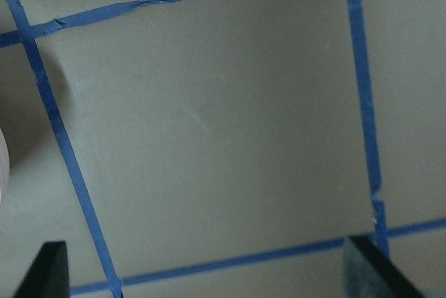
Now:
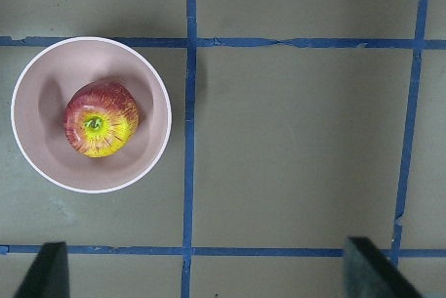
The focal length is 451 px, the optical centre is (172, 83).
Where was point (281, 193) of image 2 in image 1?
[210, 196]
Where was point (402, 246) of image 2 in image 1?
[389, 226]
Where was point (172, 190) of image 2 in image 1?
[72, 220]
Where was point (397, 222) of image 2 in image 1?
[376, 197]
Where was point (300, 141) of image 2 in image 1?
[214, 126]
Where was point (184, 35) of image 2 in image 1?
[13, 27]
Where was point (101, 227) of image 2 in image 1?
[5, 278]
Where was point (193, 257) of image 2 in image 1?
[124, 289]
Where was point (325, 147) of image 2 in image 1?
[250, 125]
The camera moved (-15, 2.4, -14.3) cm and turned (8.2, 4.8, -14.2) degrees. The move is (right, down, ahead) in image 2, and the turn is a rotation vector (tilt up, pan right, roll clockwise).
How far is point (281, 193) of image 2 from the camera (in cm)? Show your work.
Match in image 1: (210, 196)
Lens distortion: small
Corrected for the turn = (210, 196) rotated by (-8.2, -4.8, 14.2) degrees = (135, 268)
Shift in x = 135 − 281 = -146 px
Pixels from centre = 135 − 172 = -37 px
Depth = (focal length × move right − pixels from centre × move ahead) ÷ shift = (451 × (-15) − (-37) × (-14.3)) ÷ (-146) = (-6765 − 529.1) ÷ (-146) = -7294.1 ÷ (-146) = 50.0 cm
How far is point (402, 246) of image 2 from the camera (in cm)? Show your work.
Match in image 1: (389, 226)
Lens distortion: small
Corrected for the turn = (389, 226) rotated by (-8.2, -4.8, 14.2) degrees = (306, 341)
Shift in x = 306 − 402 = -96 px
Pixels from centre = 306 − 172 = 134 px
Depth = (focal length × move right − pixels from centre × move ahead) ÷ shift = (451 × (-15) − 134 × (-14.3)) ÷ (-96) = (-6765 − (-1916.2)) ÷ (-96) = -4848.8 ÷ (-96) = 50.5 cm
